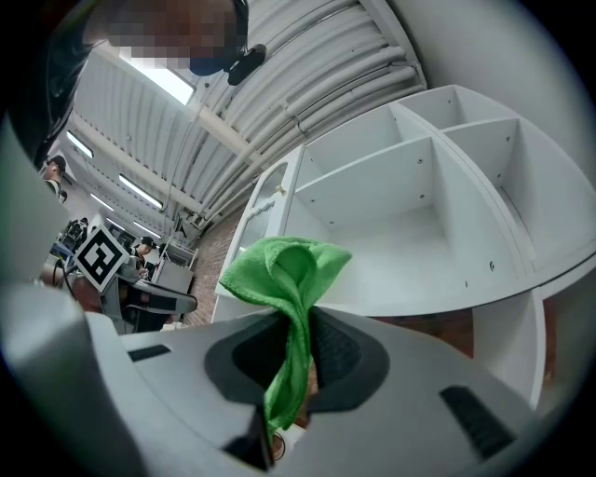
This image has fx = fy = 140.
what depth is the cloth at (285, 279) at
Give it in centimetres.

The distance between the lens and the cloth at (285, 279) is 9.7 cm.

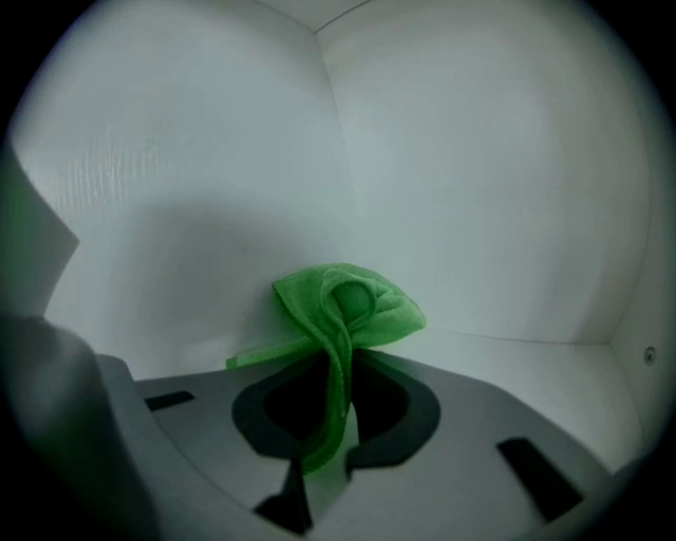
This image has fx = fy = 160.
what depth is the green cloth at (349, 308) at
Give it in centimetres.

The distance between the lens and the green cloth at (349, 308) is 10.7 cm.

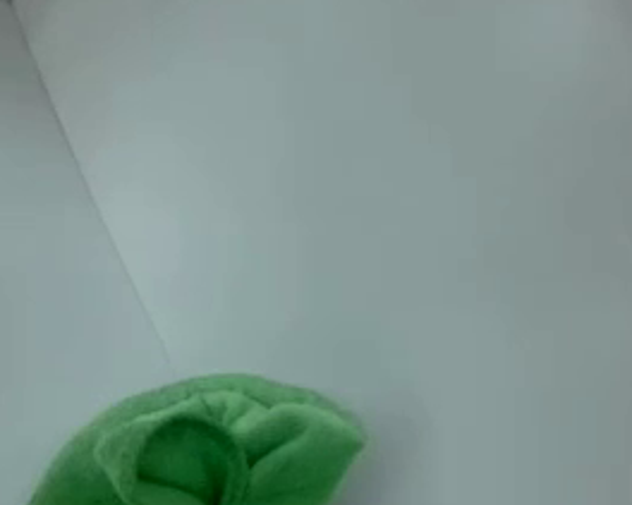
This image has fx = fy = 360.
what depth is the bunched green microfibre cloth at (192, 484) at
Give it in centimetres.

The distance between the lens and the bunched green microfibre cloth at (192, 484) is 7.9 cm.

